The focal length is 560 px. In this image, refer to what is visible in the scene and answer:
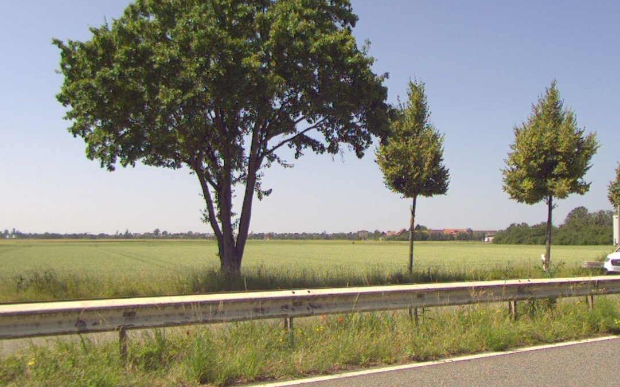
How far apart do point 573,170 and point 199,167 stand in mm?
22283

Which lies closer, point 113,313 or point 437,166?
point 113,313

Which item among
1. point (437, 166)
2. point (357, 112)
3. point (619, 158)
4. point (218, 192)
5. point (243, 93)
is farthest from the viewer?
point (619, 158)

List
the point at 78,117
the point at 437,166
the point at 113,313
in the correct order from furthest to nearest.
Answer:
the point at 437,166
the point at 78,117
the point at 113,313

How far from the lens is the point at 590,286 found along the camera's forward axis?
9515 millimetres

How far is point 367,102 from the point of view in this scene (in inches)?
803

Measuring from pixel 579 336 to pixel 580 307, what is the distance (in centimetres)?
92

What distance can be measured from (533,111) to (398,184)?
11.7 m

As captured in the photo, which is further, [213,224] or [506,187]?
[506,187]

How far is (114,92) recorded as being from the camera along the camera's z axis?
1847cm

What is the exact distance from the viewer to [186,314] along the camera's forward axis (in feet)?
19.4

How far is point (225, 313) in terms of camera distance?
20.2 feet

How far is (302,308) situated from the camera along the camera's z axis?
669 cm

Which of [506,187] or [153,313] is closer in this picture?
[153,313]

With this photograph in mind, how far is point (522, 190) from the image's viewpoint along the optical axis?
32.7 m

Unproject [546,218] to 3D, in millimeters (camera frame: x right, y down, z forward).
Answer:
(13776, 1404, 33375)

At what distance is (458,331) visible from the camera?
7.27m

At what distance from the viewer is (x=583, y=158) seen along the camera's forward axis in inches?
1327

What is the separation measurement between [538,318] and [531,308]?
1.74m

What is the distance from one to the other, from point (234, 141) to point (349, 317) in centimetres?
1618

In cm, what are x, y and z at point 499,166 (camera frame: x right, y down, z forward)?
(1127, -153, 3414)

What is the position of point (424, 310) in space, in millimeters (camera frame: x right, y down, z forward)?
(1637, 1621, 8109)

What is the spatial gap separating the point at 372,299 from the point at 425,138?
69.9 ft
